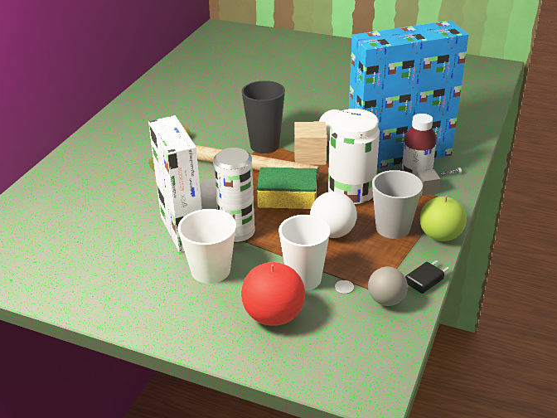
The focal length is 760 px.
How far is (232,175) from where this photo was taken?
40.38 inches

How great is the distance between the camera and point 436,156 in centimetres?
127.4

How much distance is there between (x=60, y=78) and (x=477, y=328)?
1.266 metres

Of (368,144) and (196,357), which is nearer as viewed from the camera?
(196,357)

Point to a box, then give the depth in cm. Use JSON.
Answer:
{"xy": [175, 173], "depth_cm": 100.6}

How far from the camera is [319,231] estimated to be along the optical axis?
1012mm

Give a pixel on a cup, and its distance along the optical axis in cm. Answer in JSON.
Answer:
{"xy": [394, 208], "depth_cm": 106.1}

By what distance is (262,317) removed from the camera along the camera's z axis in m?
0.931

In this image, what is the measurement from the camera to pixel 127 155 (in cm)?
130.0

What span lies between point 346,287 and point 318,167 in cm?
26.4

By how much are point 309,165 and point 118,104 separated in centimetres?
44.8

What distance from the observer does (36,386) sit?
4.670 ft

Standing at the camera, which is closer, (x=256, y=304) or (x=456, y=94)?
(x=256, y=304)

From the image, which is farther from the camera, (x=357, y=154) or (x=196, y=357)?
(x=357, y=154)

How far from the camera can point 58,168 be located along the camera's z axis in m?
1.270

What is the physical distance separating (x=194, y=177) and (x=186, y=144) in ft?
0.156

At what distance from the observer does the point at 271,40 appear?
167.7 centimetres

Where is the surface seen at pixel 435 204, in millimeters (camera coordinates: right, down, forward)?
(220, -6, 1072)

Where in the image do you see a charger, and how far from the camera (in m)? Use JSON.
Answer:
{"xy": [425, 276], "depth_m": 1.015}

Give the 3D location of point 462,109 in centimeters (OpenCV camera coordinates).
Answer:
(33.7, -18.2, 140.8)
